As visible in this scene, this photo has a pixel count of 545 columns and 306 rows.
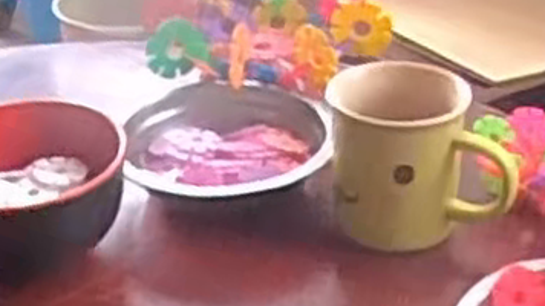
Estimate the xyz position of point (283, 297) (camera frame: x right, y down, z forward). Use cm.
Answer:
(0.6, 8.1, 62.6)

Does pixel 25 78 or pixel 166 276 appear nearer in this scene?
pixel 166 276

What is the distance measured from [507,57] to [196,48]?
0.79m

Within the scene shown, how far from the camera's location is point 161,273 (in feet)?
2.06

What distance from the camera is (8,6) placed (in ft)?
6.27

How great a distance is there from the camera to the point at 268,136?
27.80 inches

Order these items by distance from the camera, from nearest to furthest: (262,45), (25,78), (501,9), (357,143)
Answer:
(357,143) < (262,45) < (25,78) < (501,9)

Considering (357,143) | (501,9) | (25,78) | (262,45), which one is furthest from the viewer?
(501,9)

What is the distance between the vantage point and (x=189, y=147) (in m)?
0.70

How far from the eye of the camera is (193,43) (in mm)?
767

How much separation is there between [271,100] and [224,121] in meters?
0.04

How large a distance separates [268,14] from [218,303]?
271 mm

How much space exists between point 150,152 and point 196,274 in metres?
0.10

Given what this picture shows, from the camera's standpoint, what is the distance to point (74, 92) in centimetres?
86.5

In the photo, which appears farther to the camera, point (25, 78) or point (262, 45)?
point (25, 78)

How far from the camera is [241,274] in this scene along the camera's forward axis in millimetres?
640

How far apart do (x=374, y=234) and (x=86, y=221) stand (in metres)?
0.16

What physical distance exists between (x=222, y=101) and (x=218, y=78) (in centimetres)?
1.9

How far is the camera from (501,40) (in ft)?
4.80

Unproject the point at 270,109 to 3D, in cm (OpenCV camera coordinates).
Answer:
(-0.2, -2.9, 73.6)

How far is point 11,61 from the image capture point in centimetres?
86.8

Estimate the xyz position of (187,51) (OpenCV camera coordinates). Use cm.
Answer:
(-5.9, -7.0, 76.0)
